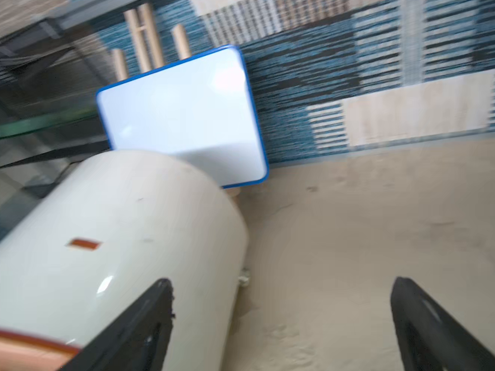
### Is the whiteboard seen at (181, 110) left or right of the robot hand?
left

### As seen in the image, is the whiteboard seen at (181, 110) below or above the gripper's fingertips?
above

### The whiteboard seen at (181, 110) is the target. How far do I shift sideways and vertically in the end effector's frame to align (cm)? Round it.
18 cm left, 5 cm down

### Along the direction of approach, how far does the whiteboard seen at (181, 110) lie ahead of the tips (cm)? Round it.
about 36 cm

